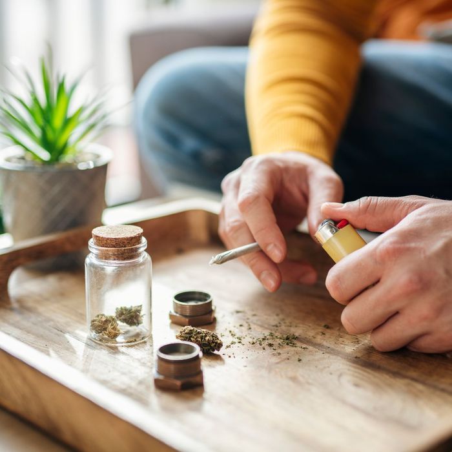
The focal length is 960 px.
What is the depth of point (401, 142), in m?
0.88
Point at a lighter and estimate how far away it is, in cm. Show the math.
Pixel: (338, 239)
Endpoints: (317, 230), (361, 247)
Apparent span = √((361 - 317)² + (247 - 230)²) = 47 px
Real span ≈ 2.8 cm
Depth = focal length × real span / apparent span = 960 × 2.8 / 47 = 57.2 cm
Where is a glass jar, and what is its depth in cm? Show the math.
Pixel: (118, 286)
Endpoints: (117, 225), (119, 344)
Apparent span = √((119 - 117)² + (344 - 225)²) = 119 px
Real span ≈ 7.2 cm
Depth = focal length × real span / apparent span = 960 × 7.2 / 119 = 58.1 cm
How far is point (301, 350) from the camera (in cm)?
56.7
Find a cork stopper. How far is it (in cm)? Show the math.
Pixel: (117, 236)
Endpoints: (92, 237), (142, 235)
Apparent span = √((142 - 92)² + (237 - 235)²) = 50 px
Real span ≈ 3.0 cm
Depth = focal length × real span / apparent span = 960 × 3.0 / 50 = 57.6 cm
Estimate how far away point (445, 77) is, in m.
0.85
